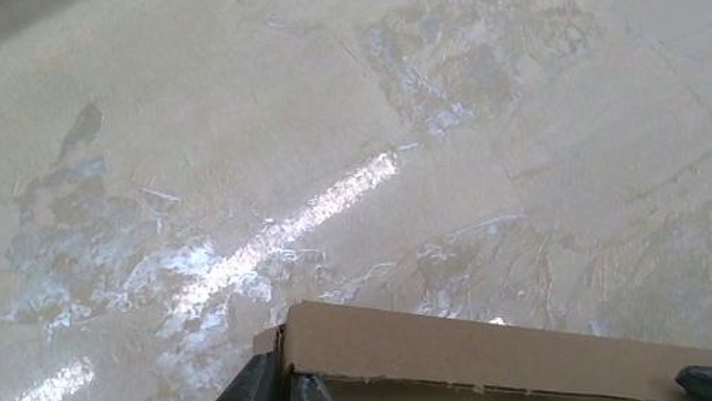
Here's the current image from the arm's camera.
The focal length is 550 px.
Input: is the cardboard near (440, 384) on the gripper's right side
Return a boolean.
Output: true
